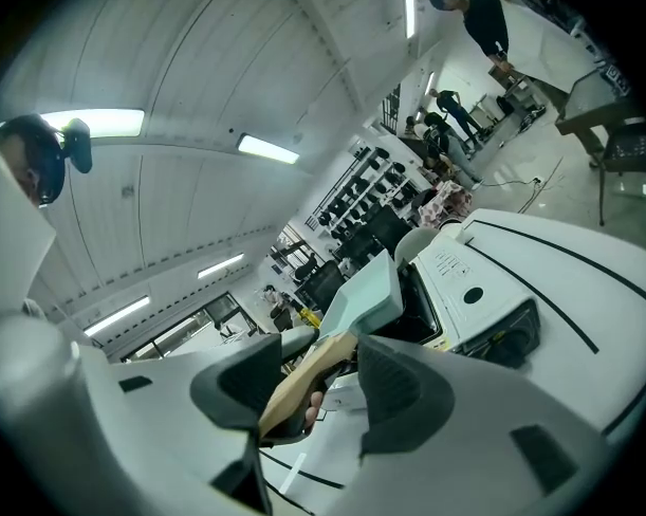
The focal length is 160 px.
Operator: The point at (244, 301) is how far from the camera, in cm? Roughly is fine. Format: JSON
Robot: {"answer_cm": 405}
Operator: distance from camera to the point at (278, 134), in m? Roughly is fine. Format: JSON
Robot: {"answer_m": 2.01}
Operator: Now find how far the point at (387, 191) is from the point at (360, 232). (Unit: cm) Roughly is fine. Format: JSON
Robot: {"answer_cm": 118}
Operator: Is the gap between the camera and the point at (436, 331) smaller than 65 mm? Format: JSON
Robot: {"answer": false}
